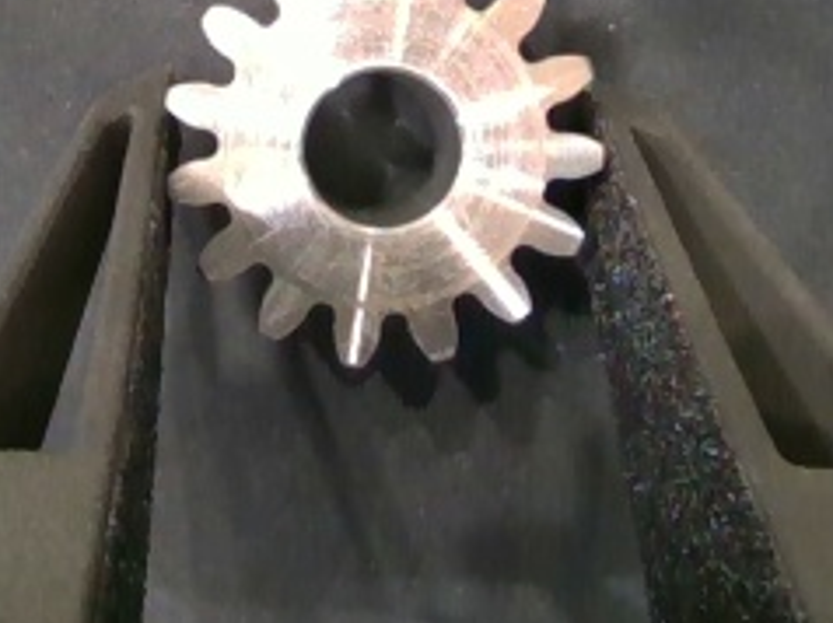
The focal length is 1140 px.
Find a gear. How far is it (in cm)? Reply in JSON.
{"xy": [428, 218], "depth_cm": 11.3}
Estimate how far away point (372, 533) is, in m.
0.14
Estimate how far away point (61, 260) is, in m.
0.10
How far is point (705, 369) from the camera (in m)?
0.08
